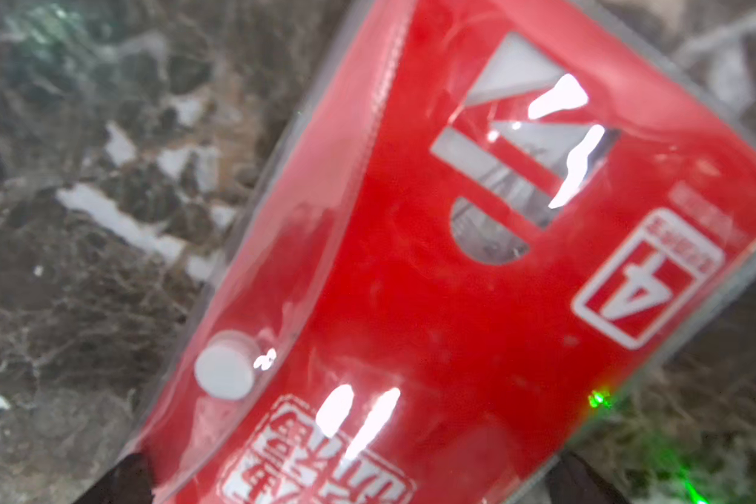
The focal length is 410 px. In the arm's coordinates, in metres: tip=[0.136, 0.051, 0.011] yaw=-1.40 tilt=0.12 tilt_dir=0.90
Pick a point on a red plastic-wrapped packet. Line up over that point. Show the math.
Red plastic-wrapped packet: pixel (461, 257)
Spot straight below the gripper: (341, 445)
Error right in the picture ≈ 0.022 m
Error up in the picture ≈ 0.046 m
Picture right, in the arm's axes = (cos(yaw), sin(yaw)) = (cos(-1.40), sin(-1.40)) = (0.170, -0.985)
Picture up, in the arm's axes = (-sin(yaw), cos(yaw)) = (0.985, 0.170)
Move = error right * picture right + error up * picture up = 0.022 * (0.170, -0.985) + 0.046 * (0.985, 0.170) = (0.049, -0.014) m
Goal = tip + move = (0.136, 0.051) + (0.049, -0.014) = (0.185, 0.037) m
Distance to move = sqrt(0.049^2 + (-0.014)^2) = 0.051 m
Lined up before the move (within 0.02 m)? 0.051 >= 0.02, so no
